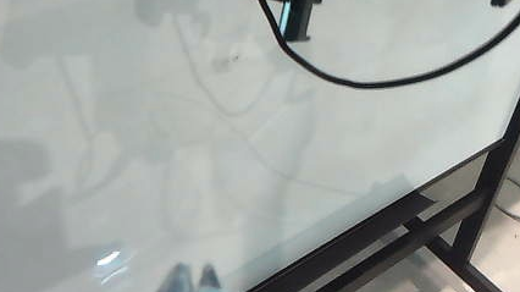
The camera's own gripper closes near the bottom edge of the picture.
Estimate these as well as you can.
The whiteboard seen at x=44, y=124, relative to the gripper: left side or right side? left
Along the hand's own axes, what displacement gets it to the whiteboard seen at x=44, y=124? 0.147 m left, then 0.164 m down, then 0.279 m forward
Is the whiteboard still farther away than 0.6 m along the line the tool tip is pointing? no
